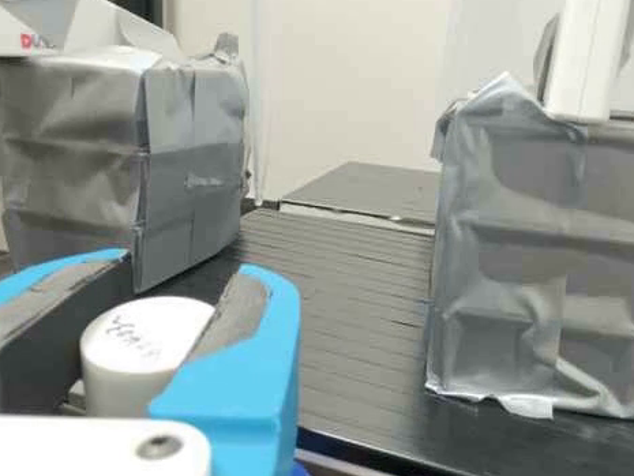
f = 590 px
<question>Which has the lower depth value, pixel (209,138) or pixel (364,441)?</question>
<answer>Pixel (364,441).</answer>
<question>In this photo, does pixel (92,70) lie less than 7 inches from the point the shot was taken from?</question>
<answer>No.</answer>
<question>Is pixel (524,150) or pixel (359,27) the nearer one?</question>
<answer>Pixel (524,150).</answer>
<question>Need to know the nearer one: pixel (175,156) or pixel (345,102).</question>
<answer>Pixel (175,156).</answer>
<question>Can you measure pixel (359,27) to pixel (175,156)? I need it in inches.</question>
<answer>Approx. 36.7 inches.</answer>
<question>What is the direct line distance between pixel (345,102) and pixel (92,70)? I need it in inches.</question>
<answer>Approx. 37.3 inches.</answer>
